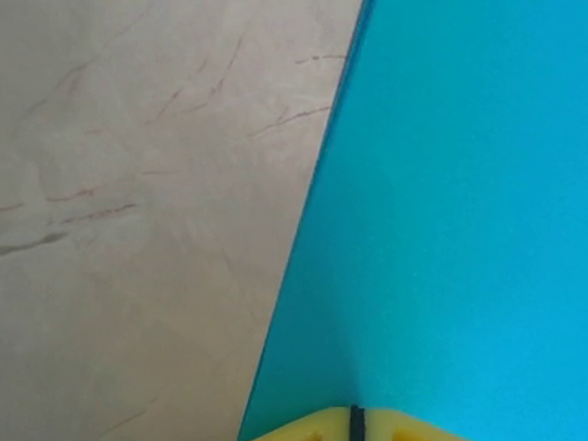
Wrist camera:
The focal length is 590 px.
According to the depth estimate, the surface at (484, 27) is 8.5 cm from the camera.
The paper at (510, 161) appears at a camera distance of 9.5 cm.
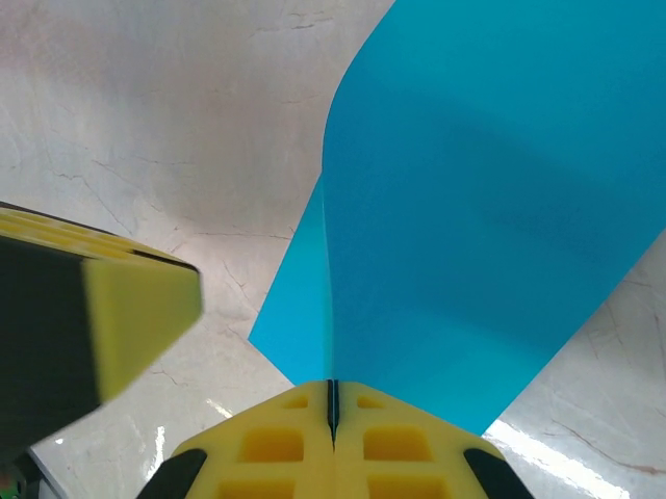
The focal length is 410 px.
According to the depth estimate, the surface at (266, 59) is 16.2 cm from the camera.
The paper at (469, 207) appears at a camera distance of 12.3 cm.
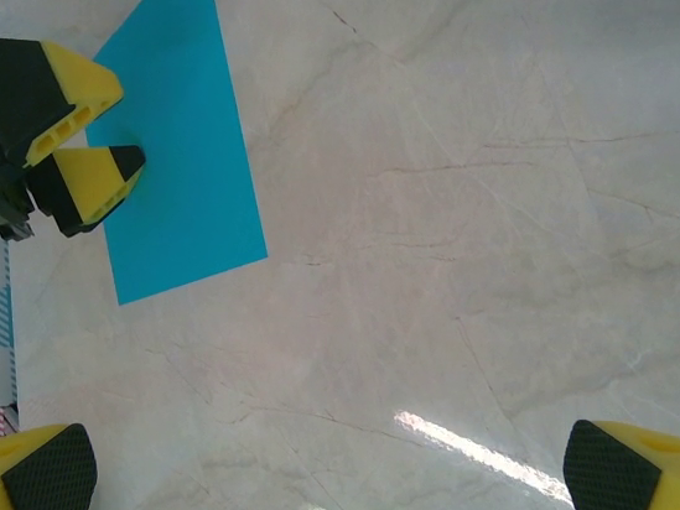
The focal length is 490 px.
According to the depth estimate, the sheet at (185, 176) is 31.2 cm from the camera.
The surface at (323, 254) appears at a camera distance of 24.1 cm.
